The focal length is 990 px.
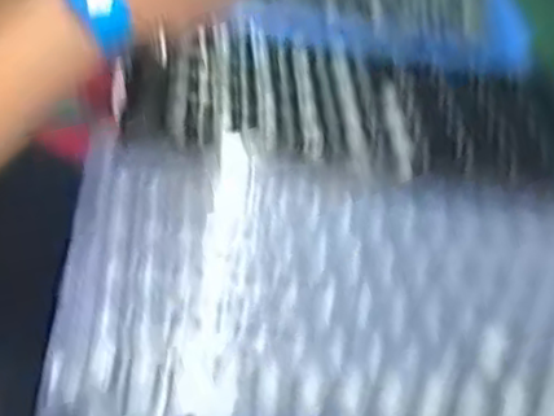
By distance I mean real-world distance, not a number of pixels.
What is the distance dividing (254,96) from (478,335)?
0.971ft

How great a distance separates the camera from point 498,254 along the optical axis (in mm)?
624

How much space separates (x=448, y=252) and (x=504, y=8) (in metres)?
0.43

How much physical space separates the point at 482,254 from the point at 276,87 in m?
0.24

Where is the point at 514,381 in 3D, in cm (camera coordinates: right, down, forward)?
(12.1, 8.9, 51.6)

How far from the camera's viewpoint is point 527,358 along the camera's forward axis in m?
0.53

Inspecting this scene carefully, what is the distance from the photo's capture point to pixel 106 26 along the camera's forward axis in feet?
1.95

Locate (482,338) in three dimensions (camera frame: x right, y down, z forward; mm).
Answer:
(110, 71, 542)

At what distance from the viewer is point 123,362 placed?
18.31 inches

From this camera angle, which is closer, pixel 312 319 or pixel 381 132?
pixel 312 319

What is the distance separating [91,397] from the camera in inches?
17.68

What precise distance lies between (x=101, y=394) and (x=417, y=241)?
0.784 feet

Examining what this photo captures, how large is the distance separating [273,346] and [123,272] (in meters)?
0.09

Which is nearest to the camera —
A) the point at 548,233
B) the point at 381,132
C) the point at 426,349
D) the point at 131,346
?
the point at 131,346

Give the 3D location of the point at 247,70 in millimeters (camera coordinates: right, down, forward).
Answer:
(-24, -109, 793)

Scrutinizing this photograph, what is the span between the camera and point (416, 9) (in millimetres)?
922

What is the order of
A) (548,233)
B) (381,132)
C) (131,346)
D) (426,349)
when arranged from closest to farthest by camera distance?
(131,346), (426,349), (548,233), (381,132)

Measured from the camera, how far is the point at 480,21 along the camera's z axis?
94.6 centimetres

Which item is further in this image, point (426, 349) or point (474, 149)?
point (474, 149)

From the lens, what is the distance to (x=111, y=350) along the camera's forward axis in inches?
18.28

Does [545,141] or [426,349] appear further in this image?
[545,141]

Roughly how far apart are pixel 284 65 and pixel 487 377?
0.37 m

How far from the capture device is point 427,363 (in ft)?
1.69
